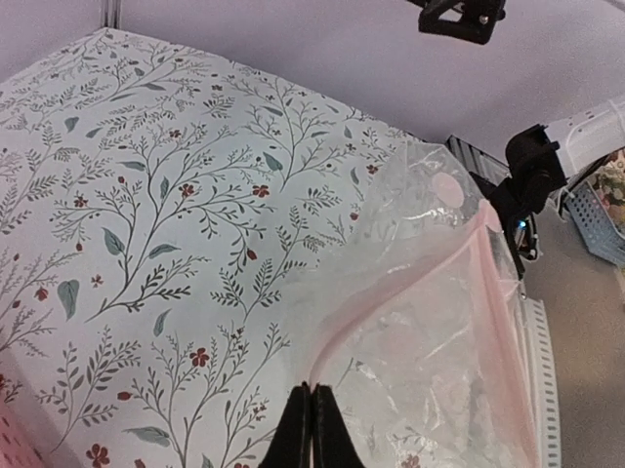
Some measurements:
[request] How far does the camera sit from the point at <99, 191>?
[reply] 27.2 cm
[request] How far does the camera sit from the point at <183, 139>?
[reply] 34.8 cm
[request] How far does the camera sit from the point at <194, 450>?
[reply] 17.7 cm
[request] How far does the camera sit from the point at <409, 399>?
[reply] 23.5 cm
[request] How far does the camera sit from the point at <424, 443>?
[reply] 21.9 cm
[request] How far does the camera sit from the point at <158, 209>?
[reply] 28.3 cm
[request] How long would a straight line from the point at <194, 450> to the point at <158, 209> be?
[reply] 20.6 cm
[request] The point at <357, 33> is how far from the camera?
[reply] 48.5 cm
